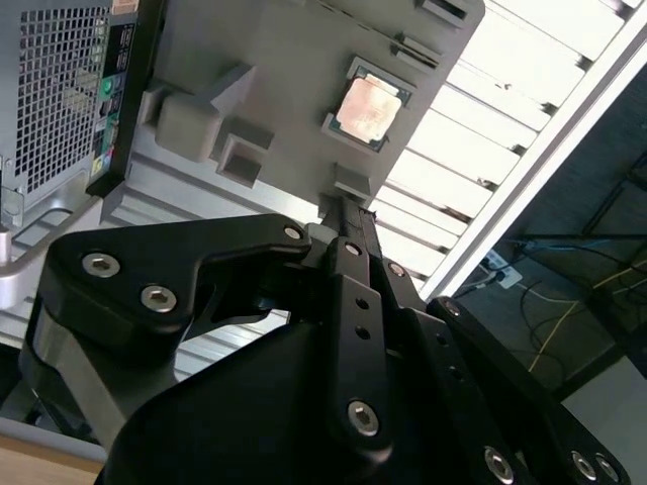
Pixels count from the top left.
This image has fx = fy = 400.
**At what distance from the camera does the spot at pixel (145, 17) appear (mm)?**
298 mm

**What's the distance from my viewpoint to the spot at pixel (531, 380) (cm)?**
10.0 cm

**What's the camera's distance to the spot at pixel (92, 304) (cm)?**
6.6 cm

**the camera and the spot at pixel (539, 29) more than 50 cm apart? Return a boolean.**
False

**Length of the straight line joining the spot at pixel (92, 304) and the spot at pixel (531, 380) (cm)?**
10.0 cm

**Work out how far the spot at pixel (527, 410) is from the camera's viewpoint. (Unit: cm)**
9.1 cm

